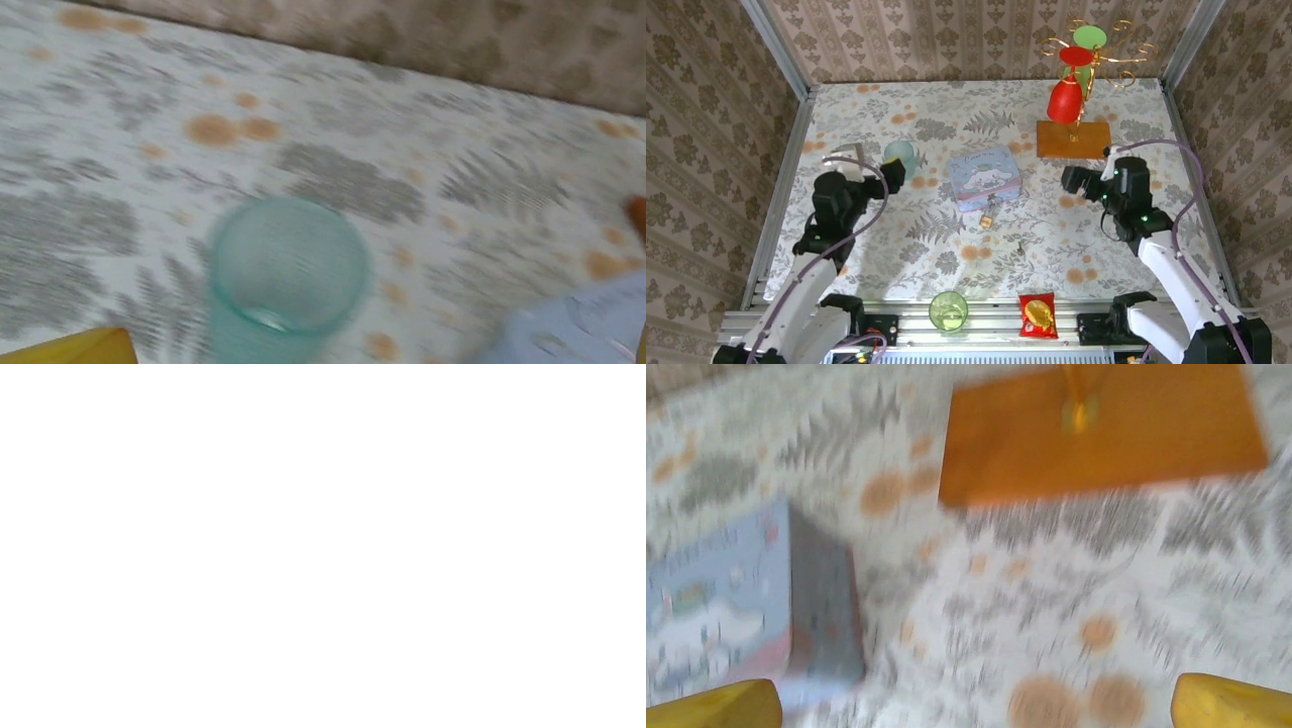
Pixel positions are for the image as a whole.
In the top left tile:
> In the approach direction, what's the distance between the fingertips and the teal cup located at (283, 290) in mm?
147 mm
> What direction, left or right, puts the gripper in line with the teal cup located at (283, 290)?
left
